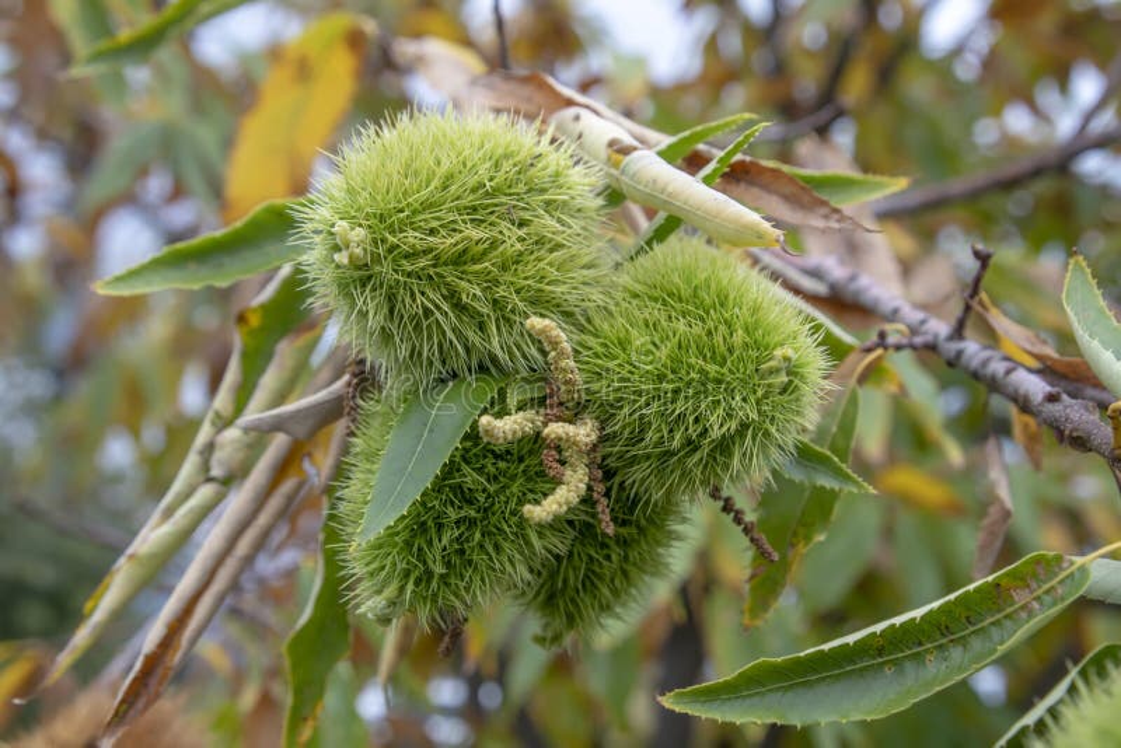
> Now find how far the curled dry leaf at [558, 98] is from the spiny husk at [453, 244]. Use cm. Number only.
8.5
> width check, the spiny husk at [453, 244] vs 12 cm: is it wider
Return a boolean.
False
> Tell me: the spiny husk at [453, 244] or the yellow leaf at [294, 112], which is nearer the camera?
spiny husk
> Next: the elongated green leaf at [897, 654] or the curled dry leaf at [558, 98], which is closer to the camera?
elongated green leaf
